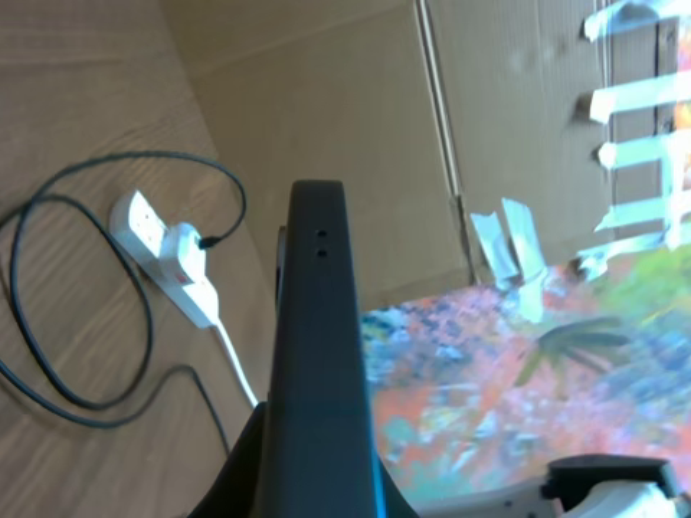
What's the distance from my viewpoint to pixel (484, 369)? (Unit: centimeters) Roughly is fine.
121 cm.

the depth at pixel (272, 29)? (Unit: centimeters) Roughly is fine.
83 cm.

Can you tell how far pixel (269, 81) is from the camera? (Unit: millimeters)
869 mm.

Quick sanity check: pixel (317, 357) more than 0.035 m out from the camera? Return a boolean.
True

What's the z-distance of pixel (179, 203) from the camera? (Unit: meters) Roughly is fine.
0.65 m.

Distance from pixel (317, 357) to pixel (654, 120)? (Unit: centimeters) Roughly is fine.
110 cm.

